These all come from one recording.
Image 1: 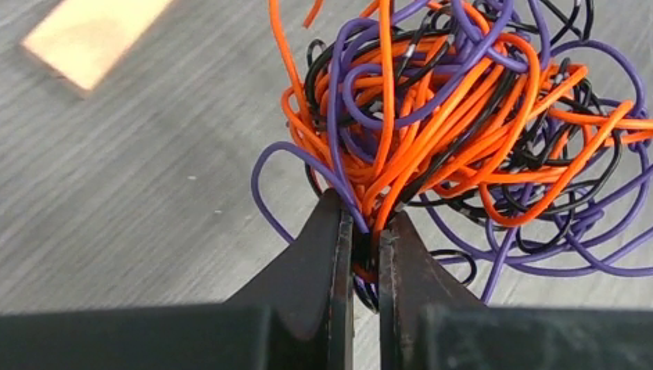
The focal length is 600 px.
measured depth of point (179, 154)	0.22 m
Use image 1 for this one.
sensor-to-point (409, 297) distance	0.09 m
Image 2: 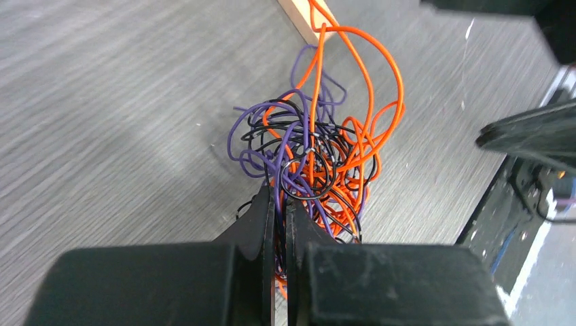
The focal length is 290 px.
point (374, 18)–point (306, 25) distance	0.08 m
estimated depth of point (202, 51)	0.19 m
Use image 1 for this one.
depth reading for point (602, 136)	0.13 m
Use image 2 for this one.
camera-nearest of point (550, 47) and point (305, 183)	point (305, 183)
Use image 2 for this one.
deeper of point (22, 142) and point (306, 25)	point (306, 25)
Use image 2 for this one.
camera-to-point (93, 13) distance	0.16 m
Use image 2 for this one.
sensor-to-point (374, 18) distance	0.26 m
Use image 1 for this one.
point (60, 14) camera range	0.20 m
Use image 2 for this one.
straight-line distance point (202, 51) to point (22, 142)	0.11 m
